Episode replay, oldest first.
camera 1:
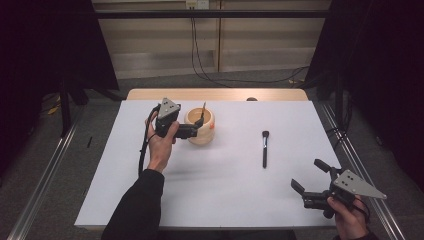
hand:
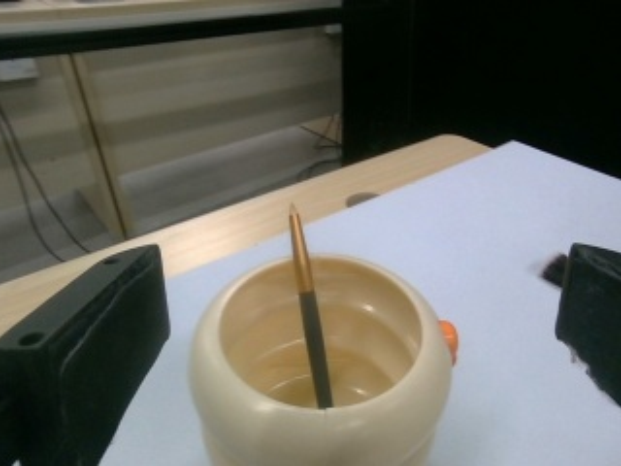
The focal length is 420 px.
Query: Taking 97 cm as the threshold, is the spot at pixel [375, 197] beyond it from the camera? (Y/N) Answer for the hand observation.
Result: N
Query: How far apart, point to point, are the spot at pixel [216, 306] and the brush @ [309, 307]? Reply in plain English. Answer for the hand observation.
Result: Straight-line distance, the spot at pixel [216, 306] to the brush @ [309, 307]: 3.9 cm.
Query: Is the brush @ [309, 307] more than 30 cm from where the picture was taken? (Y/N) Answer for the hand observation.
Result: N
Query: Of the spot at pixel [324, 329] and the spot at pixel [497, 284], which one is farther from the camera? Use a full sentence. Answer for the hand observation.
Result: In terms of distance to the camera, between the spot at pixel [497, 284] and the spot at pixel [324, 329] the larger belongs to the spot at pixel [497, 284].
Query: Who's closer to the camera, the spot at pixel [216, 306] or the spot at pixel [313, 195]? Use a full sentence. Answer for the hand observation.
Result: Between the spot at pixel [216, 306] and the spot at pixel [313, 195], the one closer to the camera is the spot at pixel [216, 306].
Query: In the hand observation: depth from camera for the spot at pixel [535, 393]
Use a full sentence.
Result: In camera coordinates, the spot at pixel [535, 393] has a depth of 24.5 cm.
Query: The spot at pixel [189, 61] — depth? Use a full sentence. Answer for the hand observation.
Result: From the lens, the spot at pixel [189, 61] is about 136.0 cm away.
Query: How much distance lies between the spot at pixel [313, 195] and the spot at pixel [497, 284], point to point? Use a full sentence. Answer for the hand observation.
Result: In the real scene, the spot at pixel [313, 195] and the spot at pixel [497, 284] are separated by 22.4 cm, point to point.
